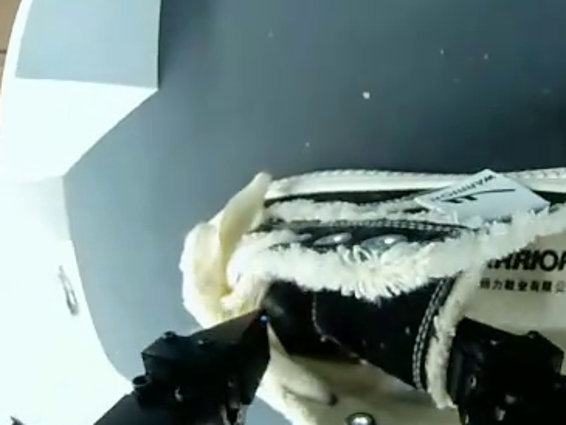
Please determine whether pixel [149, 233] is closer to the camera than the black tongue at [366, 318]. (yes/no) no
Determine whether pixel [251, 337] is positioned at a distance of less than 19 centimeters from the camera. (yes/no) yes
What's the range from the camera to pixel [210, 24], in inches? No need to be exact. Approximately 9 inches.
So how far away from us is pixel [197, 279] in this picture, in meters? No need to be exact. Depth: 0.14 meters.
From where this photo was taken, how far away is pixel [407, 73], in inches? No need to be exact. About 6 inches from the camera.
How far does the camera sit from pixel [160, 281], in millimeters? Roughly 311 millimeters from the viewpoint.
